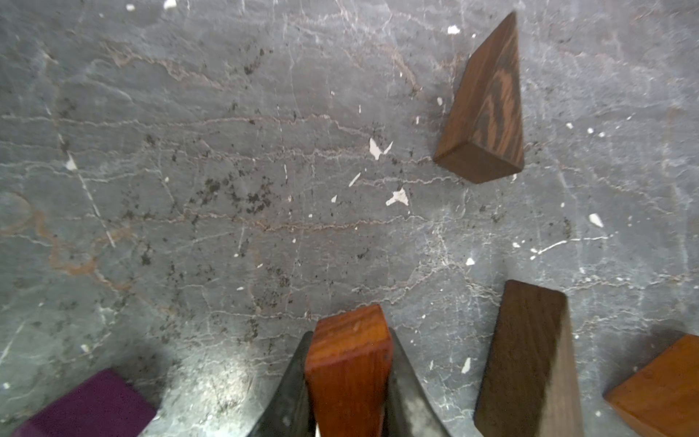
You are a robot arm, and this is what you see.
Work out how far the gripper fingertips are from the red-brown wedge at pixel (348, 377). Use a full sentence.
The Euclidean distance from the gripper fingertips to the red-brown wedge at pixel (348, 377) is 3.0 centimeters.

